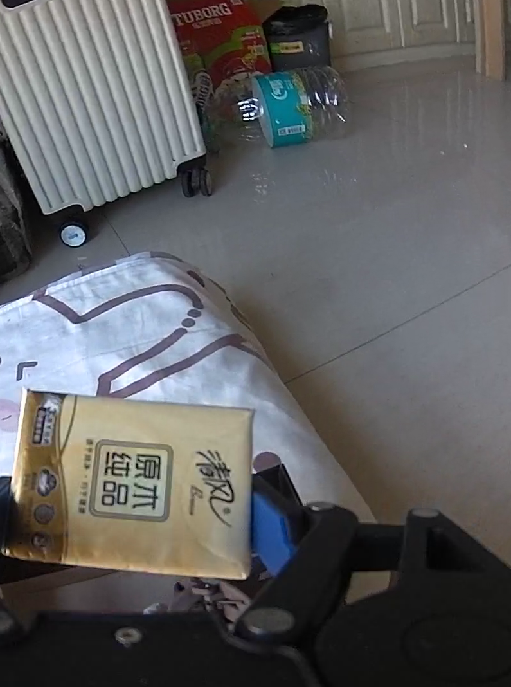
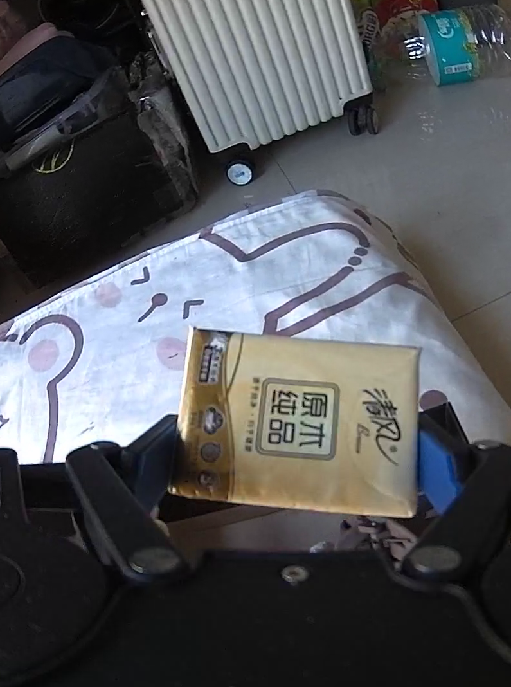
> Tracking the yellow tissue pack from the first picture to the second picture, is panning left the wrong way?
yes
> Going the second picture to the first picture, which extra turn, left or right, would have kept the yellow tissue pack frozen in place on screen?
left
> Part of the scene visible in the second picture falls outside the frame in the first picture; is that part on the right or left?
left
